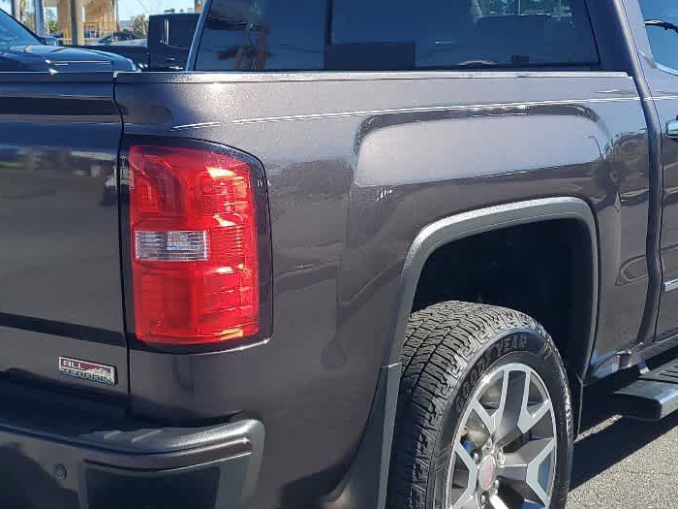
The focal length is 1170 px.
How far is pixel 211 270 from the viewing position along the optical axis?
7.71 ft

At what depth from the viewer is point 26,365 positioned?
2.59 m

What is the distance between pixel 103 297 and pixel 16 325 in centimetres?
29

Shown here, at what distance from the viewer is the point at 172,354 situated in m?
2.35

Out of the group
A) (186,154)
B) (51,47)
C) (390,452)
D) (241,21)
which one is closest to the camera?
(186,154)

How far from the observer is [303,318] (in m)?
2.53

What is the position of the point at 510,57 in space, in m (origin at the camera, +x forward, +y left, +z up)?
(3.95, -0.57, 0.66)

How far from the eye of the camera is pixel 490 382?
10.2ft

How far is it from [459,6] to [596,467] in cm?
180

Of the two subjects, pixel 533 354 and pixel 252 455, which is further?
pixel 533 354

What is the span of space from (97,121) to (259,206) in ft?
1.25

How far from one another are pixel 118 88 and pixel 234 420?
0.73 meters

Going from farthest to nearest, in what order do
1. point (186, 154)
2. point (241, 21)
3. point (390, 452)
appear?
point (241, 21)
point (390, 452)
point (186, 154)

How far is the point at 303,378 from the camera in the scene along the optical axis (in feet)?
8.36

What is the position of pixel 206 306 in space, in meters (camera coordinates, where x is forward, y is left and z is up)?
(2.35, 0.27, -0.11)

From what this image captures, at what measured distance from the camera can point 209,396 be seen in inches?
93.8

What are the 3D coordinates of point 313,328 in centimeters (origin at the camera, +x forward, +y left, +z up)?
(256, 6, -16)

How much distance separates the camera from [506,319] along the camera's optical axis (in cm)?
314

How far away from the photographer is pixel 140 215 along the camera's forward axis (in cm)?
234

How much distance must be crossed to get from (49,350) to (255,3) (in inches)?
93.5

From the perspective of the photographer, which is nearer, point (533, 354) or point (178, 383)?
point (178, 383)

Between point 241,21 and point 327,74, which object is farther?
point 241,21

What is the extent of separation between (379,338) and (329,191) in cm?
39
